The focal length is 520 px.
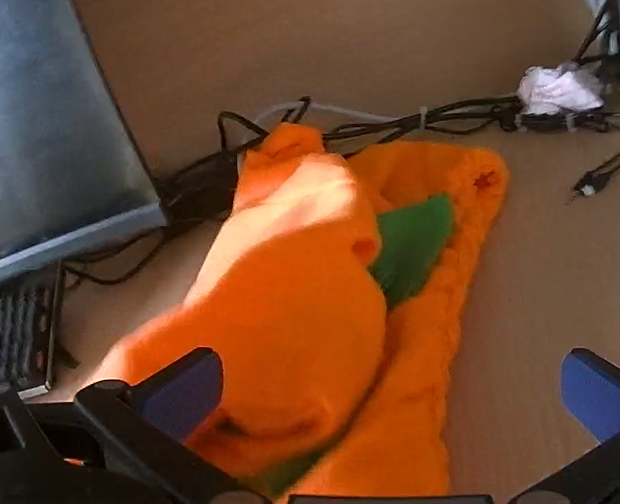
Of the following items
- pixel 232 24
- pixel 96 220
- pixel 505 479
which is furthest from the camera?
pixel 232 24

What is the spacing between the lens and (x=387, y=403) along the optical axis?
0.23 metres

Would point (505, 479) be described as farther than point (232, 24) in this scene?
No

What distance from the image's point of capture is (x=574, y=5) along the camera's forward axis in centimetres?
40.4

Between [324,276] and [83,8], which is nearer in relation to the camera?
[324,276]

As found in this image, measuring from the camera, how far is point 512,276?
0.31m

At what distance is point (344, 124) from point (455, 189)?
190 mm

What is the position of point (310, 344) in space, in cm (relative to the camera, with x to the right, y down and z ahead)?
(-0.1, 4.3, 23.8)

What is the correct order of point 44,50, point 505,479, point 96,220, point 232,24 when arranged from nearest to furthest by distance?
point 505,479, point 44,50, point 96,220, point 232,24

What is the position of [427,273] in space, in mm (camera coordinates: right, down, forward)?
(66, 12, 288)

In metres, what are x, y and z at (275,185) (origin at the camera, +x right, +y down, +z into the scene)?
(-0.026, -0.048, 0.376)

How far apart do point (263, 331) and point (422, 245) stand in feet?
0.37

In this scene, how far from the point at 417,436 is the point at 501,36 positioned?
0.39m

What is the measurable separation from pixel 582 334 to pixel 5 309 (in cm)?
50.5

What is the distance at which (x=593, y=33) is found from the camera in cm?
39.3

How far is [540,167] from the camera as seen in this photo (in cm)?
37.7

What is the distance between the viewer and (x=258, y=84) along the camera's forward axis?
490 mm

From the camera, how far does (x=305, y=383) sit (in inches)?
8.97

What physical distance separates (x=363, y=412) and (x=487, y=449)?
67mm

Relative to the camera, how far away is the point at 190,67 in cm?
48.4

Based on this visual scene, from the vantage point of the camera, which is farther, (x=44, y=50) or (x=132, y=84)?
(x=132, y=84)

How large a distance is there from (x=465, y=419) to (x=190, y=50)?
0.41 meters

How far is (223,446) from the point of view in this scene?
222mm
